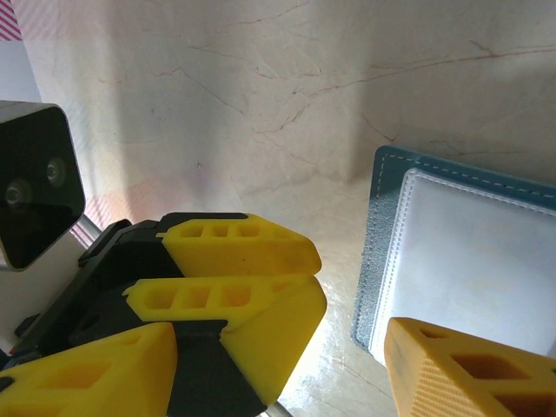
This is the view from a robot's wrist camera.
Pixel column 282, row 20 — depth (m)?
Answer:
0.141 m
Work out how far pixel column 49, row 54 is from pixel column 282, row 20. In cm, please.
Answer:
35.7 cm
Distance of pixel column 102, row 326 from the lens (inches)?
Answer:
4.0 in
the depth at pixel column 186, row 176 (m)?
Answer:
0.246 m
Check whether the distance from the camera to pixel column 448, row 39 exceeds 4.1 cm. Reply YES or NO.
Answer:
YES
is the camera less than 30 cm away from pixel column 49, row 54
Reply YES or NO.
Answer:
NO
